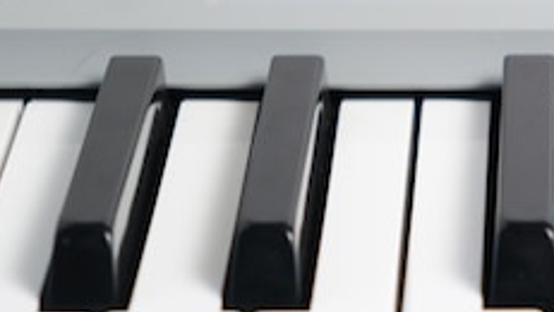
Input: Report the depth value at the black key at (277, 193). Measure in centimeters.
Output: About 43.7 cm
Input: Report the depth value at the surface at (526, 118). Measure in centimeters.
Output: About 45.5 cm
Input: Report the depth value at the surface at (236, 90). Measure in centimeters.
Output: About 47.6 cm
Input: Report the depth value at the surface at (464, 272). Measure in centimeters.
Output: About 43.5 cm
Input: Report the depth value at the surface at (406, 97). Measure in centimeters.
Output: About 47.5 cm
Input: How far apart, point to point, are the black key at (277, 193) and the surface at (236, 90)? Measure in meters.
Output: About 0.044 m
